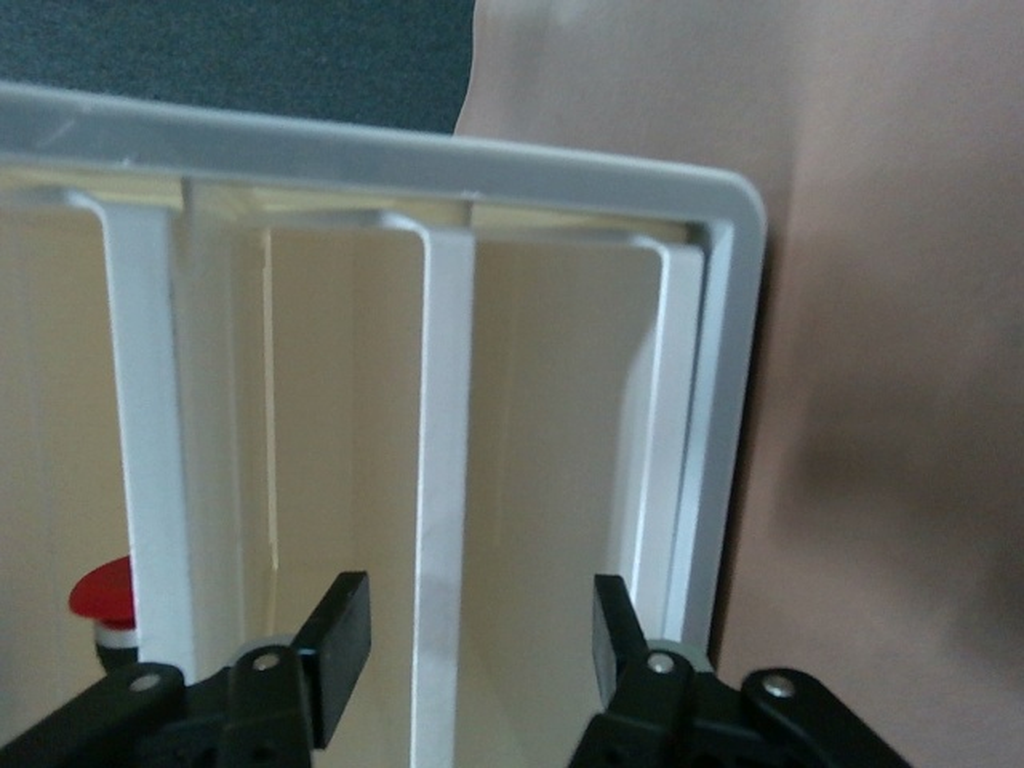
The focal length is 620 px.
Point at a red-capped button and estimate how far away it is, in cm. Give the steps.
Location: (101, 596)
Endpoints: (101, 567), (101, 623)
Size in pixels = 623 - 567 = 56 px
True size ≈ 1.6 cm
Distance = focal length · true size / size in pixels = 620 · 1.6 / 56 = 17.7 cm
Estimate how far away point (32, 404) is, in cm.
22.9
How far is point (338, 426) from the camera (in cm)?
41.4
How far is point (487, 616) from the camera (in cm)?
29.4
